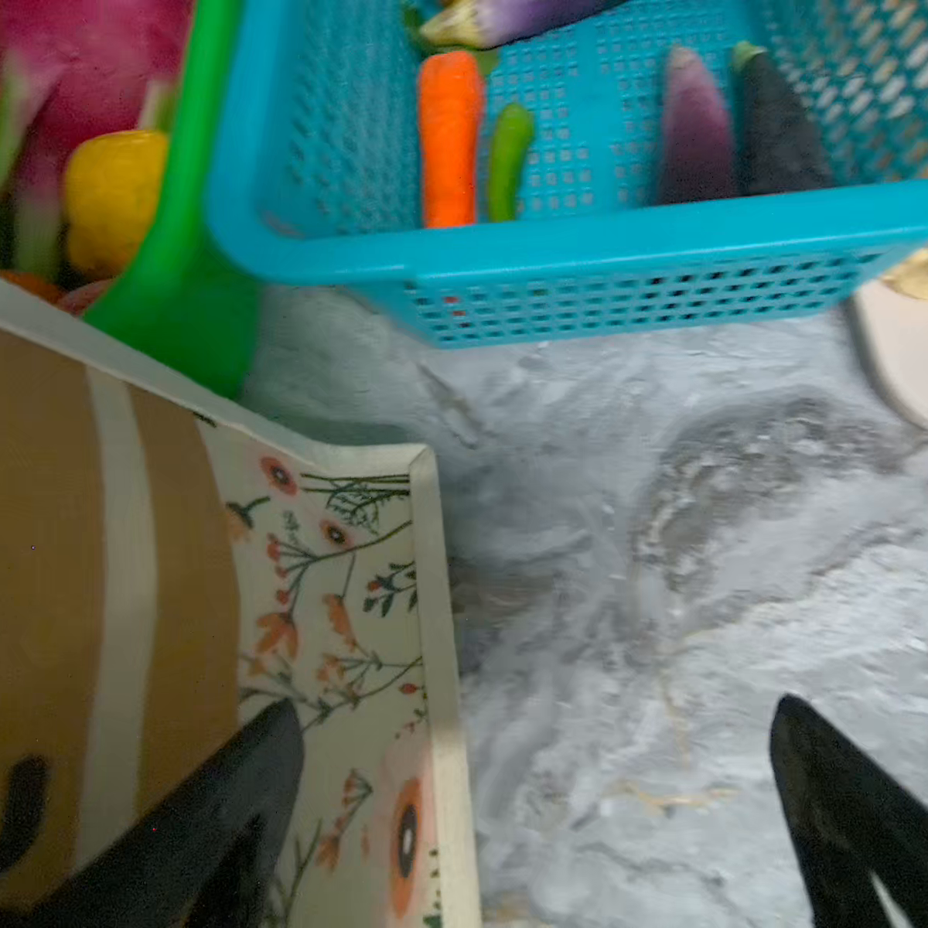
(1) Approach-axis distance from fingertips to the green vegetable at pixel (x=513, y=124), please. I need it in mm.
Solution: Along the tool axis, the green vegetable at pixel (x=513, y=124) sits beyond the tool tip by 245 mm.
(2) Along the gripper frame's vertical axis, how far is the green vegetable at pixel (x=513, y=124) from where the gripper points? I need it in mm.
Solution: The up/down move of the end effector in its own frame that lines it up with the green vegetable at pixel (x=513, y=124) is 101 mm up.
